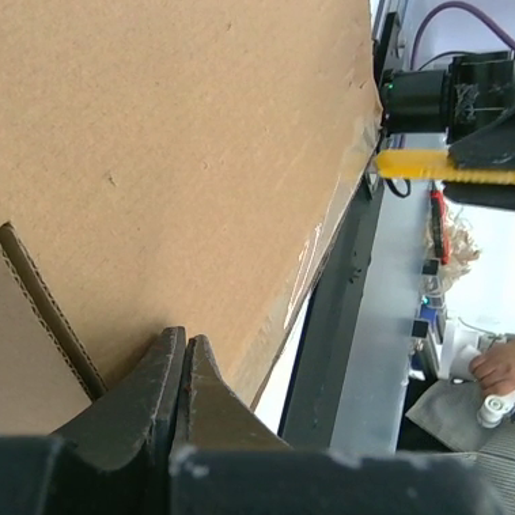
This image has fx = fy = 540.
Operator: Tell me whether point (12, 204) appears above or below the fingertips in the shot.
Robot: above
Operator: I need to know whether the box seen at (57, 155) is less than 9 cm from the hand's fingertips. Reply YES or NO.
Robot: YES
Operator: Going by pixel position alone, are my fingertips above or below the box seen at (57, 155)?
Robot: below
